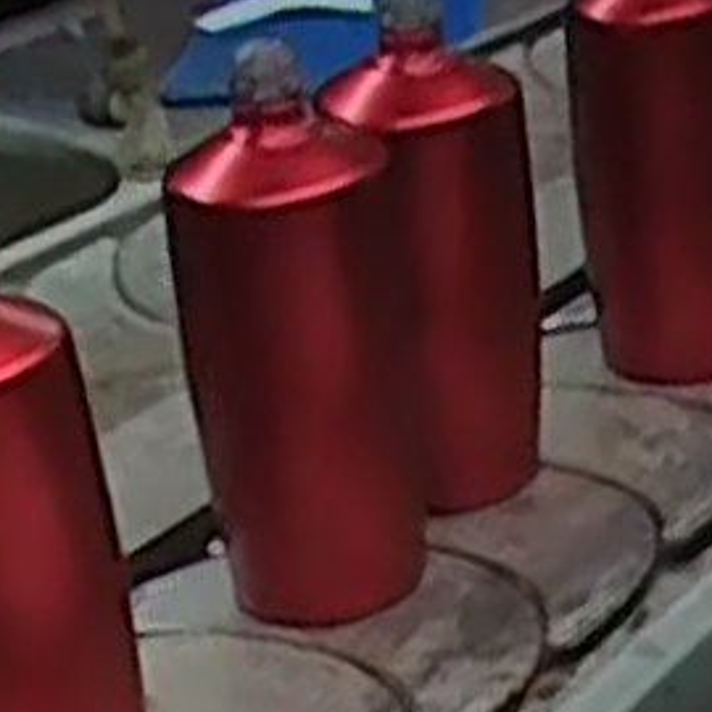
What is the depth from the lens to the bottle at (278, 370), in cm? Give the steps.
Opposite edges: (259, 39), (334, 627)
Actual size across the view ≈ 21.9 cm
Size in the image = √((334 − 259)² + (627 − 39)²) = 593 px
Focal length ≈ 2030 px
Distance from the camera = focal length × actual size / size in the image = 2030 × 21.9 / 593 = 75.0 cm
